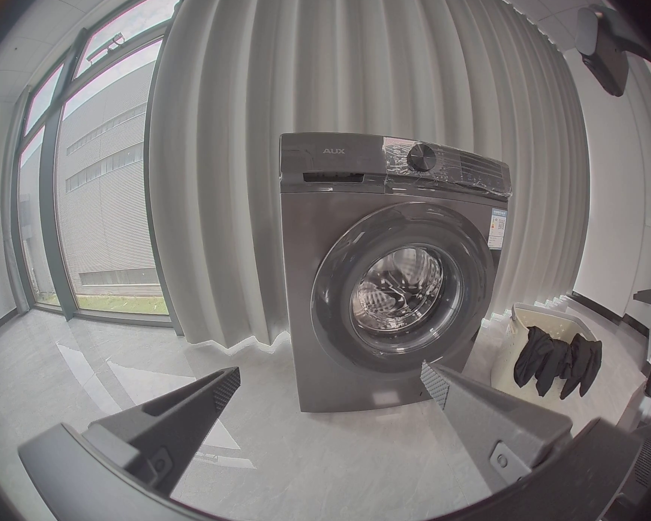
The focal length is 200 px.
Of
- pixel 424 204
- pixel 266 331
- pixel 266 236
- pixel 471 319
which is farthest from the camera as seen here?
pixel 266 331

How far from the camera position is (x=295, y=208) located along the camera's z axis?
0.392 metres

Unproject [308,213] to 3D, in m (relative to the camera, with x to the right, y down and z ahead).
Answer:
(-0.036, -0.096, 0.395)

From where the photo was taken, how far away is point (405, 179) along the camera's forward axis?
0.373 metres

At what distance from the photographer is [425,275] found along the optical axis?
51.0 centimetres

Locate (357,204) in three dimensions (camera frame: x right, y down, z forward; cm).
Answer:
(6.5, -11.5, 39.0)

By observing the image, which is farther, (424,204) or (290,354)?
(290,354)

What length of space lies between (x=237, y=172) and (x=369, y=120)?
2.046 feet

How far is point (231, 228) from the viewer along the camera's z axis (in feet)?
2.623

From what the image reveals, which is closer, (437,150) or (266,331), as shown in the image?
(437,150)

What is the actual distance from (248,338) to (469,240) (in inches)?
41.56

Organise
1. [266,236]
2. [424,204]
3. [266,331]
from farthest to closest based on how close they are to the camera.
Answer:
[266,331], [266,236], [424,204]

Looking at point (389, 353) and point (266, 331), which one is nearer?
point (389, 353)

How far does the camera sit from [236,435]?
47.3cm

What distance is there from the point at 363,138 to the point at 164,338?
1.409 meters

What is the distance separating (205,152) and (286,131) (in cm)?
33.9

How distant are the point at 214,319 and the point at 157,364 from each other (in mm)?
423

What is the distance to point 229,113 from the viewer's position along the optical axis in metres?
0.650

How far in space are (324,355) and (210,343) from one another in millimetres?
806

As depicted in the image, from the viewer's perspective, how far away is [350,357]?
1.500 feet

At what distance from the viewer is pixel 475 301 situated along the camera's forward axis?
42.7cm

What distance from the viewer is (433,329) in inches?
19.34

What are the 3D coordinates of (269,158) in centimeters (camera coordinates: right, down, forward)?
(-23.0, -42.2, 73.8)
